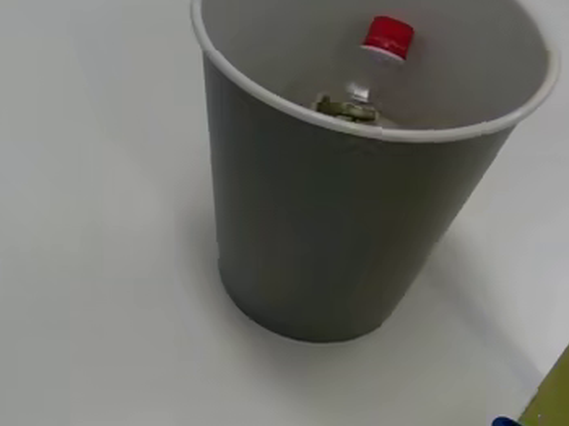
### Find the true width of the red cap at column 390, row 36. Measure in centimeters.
Close to 2.9 centimeters.

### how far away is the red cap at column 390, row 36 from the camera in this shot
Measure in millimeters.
Looks like 436 millimeters.

